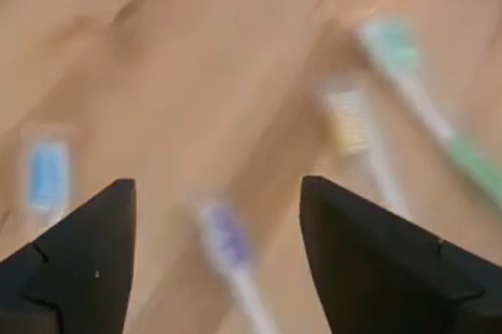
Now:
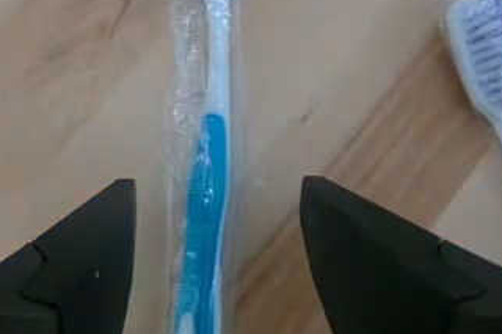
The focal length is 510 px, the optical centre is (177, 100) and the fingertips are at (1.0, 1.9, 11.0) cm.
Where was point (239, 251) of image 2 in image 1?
out of view
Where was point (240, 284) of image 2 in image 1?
out of view
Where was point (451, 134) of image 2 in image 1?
[205, 297]
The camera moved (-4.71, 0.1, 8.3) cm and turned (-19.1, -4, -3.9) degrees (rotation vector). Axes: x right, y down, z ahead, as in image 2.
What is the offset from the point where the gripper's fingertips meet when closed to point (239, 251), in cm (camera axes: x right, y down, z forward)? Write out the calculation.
In image 1: out of view, so can't triangulate
Estimated depth ≈ 12.8 cm
Right of the camera = (x - centre x) · depth / focal length = (239 - 177) · 12.8 / 510 = 1.6 cm
Down from the camera = (y - centre y) · depth / focal length = (251 - 100) · 12.8 / 510 = 3.8 cm
Offset = (right, down, depth) - fingertips = (1.6, 3.8, 12.8) - (1.0, 1.9, 11.0) = (0.6, 1.9, 1.8) cm
Is that point where the fingertips would close? no
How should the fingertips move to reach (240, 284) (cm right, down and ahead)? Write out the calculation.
In image 1: out of view, so can't triangulate
Estimated depth ≈ 12.6 cm
Right of the camera = (x - centre x) · depth / focal length = (240 - 177) · 12.6 / 510 = 1.6 cm
Down from the camera = (y - centre y) · depth / focal length = (284 - 100) · 12.6 / 510 = 4.5 cm
Offset = (right, down, depth) - fingertips = (1.6, 4.5, 12.6) - (1.0, 1.9, 11.0) = (0.6, 2.6, 1.6) cm
Is that point where the fingertips would close? no
